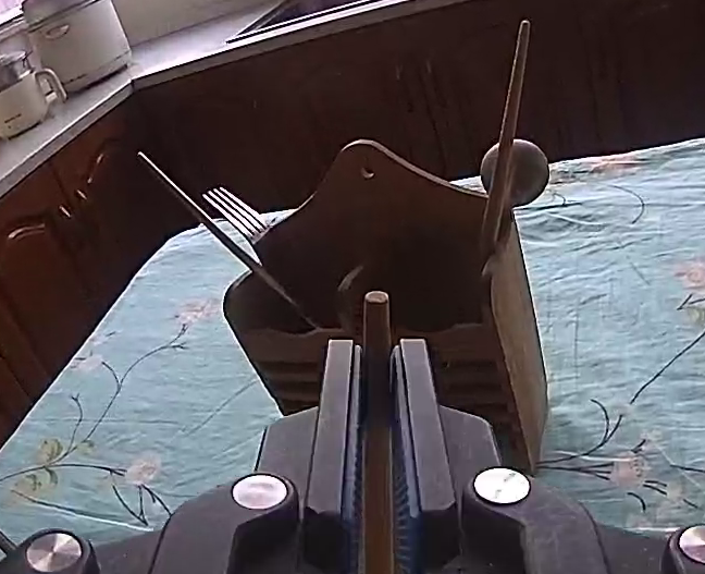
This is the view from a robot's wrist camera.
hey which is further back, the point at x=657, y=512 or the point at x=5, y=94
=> I think the point at x=5, y=94.
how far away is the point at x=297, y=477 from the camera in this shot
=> Somewhere near 0.087 meters.
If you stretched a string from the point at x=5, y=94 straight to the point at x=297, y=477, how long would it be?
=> Just about 1.658 meters.
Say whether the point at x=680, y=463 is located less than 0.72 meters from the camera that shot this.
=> Yep.
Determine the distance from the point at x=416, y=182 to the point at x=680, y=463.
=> Estimated: 0.209 meters.
